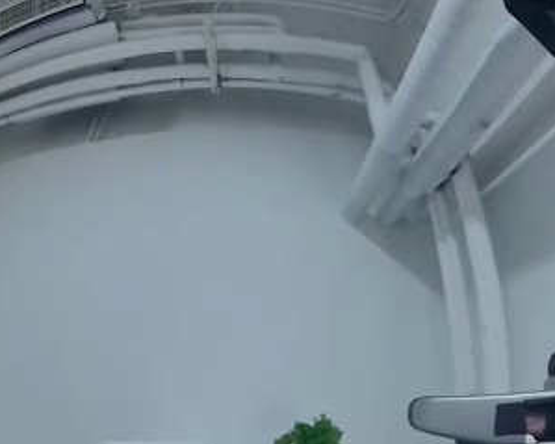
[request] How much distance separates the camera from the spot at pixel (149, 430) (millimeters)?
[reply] Roughly 946 millimeters.
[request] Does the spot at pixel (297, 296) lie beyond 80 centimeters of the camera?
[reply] Yes
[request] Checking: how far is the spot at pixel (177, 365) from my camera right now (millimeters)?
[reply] I'd estimate 1105 millimeters.
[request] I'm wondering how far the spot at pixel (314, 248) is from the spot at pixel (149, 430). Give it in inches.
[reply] My estimate is 46.8 inches.
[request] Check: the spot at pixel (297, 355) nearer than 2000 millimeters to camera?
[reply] Yes
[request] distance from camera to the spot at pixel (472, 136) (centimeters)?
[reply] Roughly 91.0 centimeters from the viewpoint.
